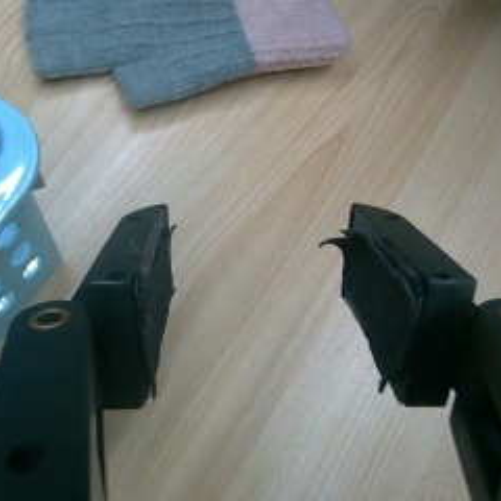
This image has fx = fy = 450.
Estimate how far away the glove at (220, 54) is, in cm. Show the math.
Physical size ~ 15.4 cm
Endpoints: (32, 54), (341, 54)
Apparent size = 341 - 32 = 309 px
Distance from the camera = focal length * physical size / apparent size = 450 * 15.4 / 309 = 22.4 cm
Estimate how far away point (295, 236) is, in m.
0.202
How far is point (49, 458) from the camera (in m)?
0.051
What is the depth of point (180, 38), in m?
0.227
